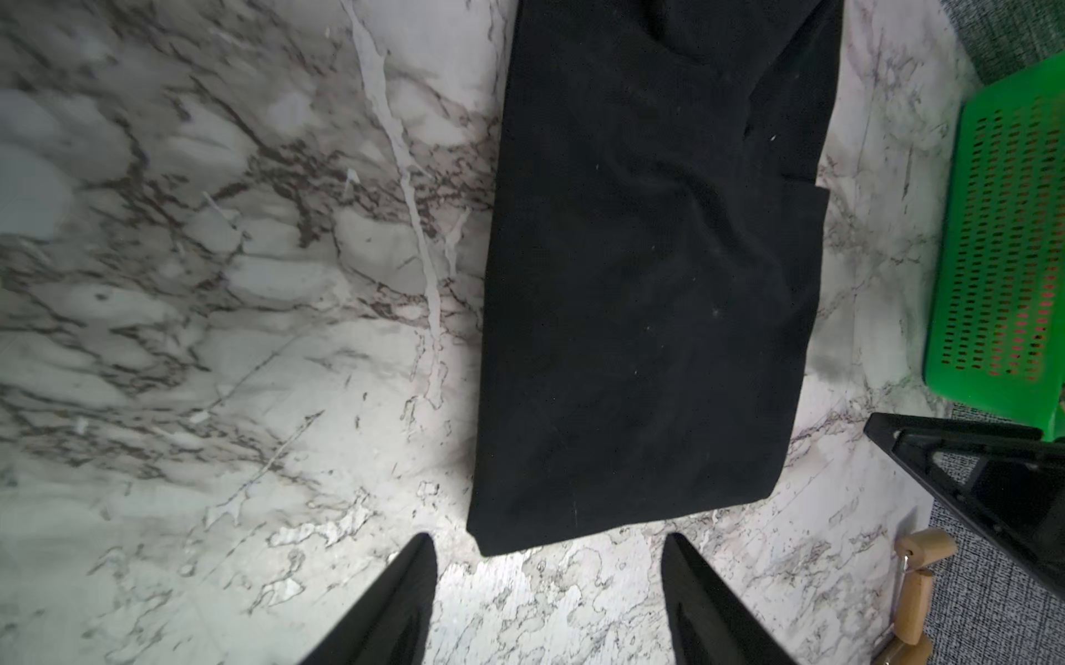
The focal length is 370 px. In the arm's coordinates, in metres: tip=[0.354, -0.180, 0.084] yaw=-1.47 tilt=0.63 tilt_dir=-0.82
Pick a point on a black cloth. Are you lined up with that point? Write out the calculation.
Black cloth: pixel (652, 278)
Where the gripper would land if it went straight down: (455, 446)
Offset right in the image ≈ 0.095 m
Offset up in the image ≈ 0.069 m
Image right, in the arm's axes = (cos(yaw), sin(yaw)) = (cos(-1.47), sin(-1.47)) = (0.101, -0.995)
Image up, in the arm's axes = (-sin(yaw), cos(yaw)) = (0.995, 0.101)
Move = offset right × image right + offset up × image up = 0.095 × (0.101, -0.995) + 0.069 × (0.995, 0.101) = (0.078, -0.088) m
Goal = tip + move = (0.354, -0.180) + (0.078, -0.088) = (0.432, -0.268) m
Length of the move = √(0.078² + (-0.088)²) = 0.118 m
Lined up (within 0.02 m)? 0.118 ≥ 0.02, so no
